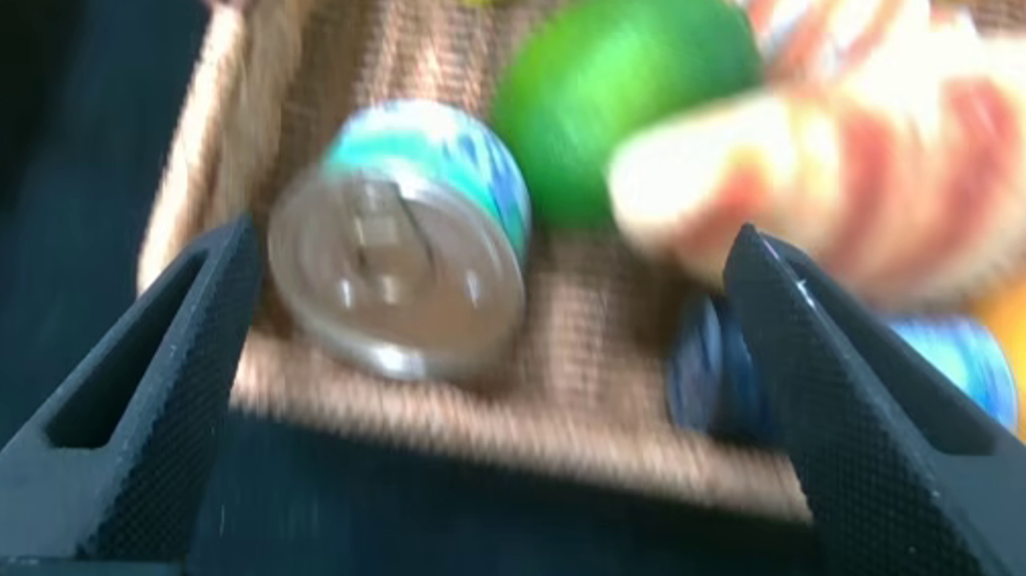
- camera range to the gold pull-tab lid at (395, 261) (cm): 15.1
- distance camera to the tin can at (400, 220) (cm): 14.8
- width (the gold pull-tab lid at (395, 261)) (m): 0.015
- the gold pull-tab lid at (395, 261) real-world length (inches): 1.1
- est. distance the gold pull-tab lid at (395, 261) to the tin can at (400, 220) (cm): 1.0
